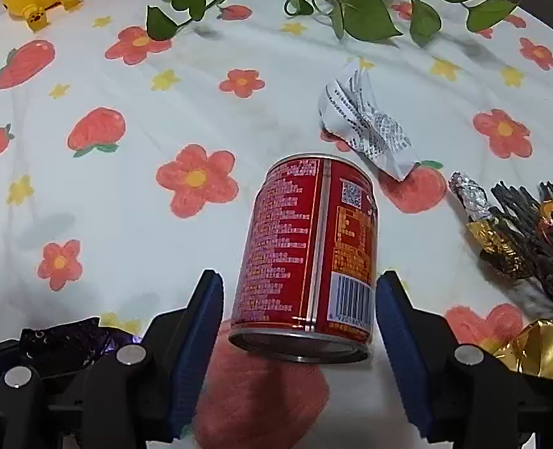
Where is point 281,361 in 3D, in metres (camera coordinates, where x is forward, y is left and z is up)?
(0.200, -0.002, -0.073)

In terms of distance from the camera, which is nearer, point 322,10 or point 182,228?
point 182,228

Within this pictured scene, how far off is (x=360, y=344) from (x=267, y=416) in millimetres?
71

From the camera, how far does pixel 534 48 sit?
0.342 m

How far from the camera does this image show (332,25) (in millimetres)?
342

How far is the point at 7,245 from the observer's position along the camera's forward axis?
23.0 cm

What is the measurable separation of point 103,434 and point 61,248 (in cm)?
20.3

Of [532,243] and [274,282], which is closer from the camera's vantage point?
[274,282]

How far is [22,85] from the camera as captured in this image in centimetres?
30.9

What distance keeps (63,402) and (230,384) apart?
13.4cm

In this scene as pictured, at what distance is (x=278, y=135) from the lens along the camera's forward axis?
274mm

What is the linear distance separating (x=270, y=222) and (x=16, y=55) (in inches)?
14.78

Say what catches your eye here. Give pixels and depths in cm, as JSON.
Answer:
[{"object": "floral tablecloth", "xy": [106, 180], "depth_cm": 25.6}, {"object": "red drink can", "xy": [309, 256], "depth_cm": 16.0}, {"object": "crumpled white printed paper", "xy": [363, 120], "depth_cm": 24.6}]

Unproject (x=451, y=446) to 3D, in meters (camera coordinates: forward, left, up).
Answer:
(0.172, -0.091, -0.123)

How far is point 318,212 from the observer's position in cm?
16.9

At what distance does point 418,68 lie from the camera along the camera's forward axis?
12.24 inches

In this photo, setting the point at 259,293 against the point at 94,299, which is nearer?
the point at 259,293

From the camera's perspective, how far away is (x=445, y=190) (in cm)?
25.1
